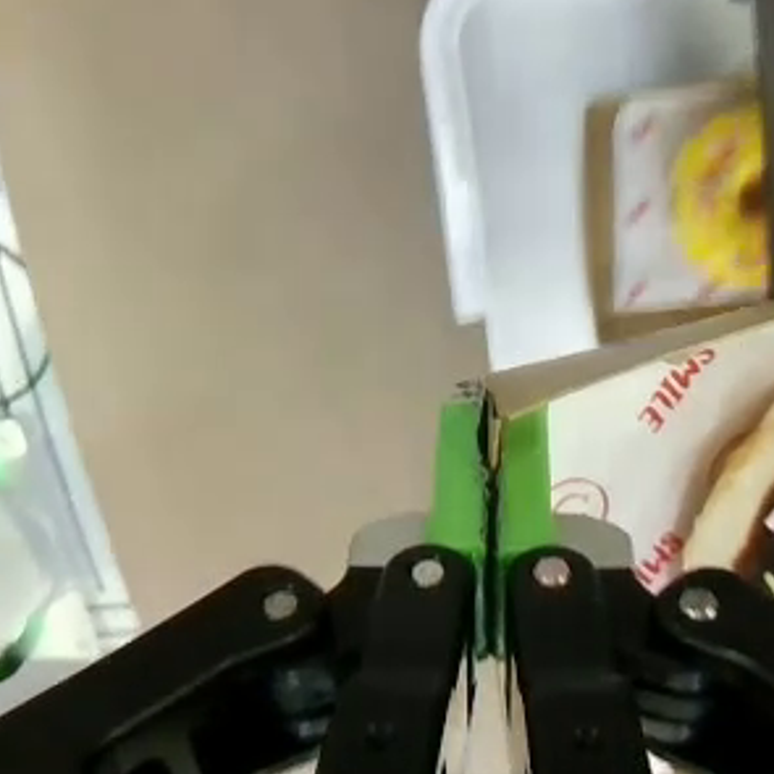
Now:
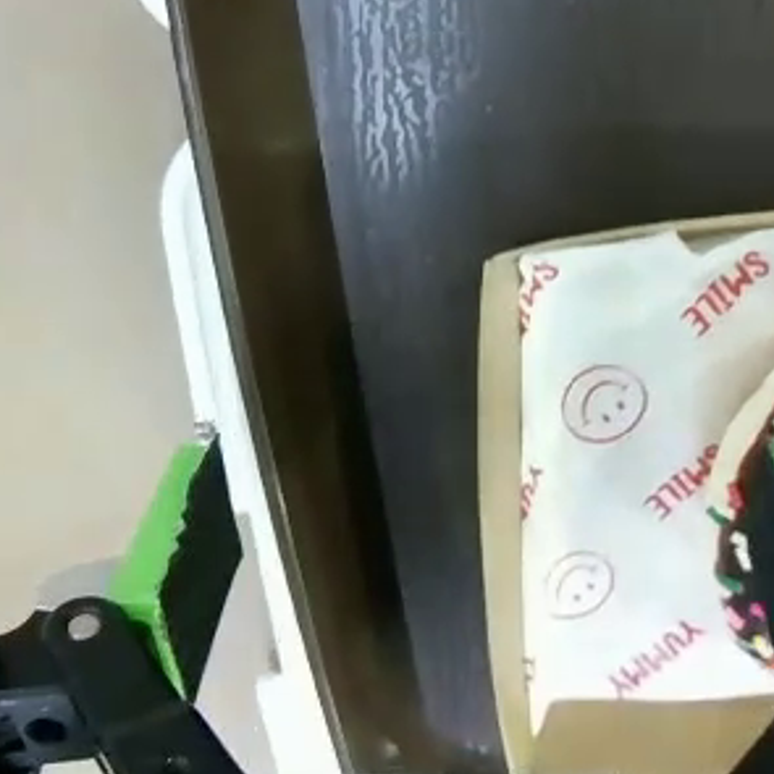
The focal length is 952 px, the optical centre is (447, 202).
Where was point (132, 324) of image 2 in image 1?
[369, 157]
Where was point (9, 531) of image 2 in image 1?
[227, 379]
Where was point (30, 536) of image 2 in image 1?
[249, 381]
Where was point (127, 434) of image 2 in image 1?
[358, 263]
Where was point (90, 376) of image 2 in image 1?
[325, 211]
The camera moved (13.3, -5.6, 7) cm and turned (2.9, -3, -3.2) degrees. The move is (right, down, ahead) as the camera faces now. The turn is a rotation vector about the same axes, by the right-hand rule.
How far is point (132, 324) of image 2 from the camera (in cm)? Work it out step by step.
In image 1: (369, 157)
Lens distortion: too large to triangulate
Estimated depth ≈ 42.3 cm
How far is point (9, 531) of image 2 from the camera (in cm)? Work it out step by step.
In image 1: (227, 379)
Lens distortion: too large to triangulate
Estimated depth ≈ 45.4 cm
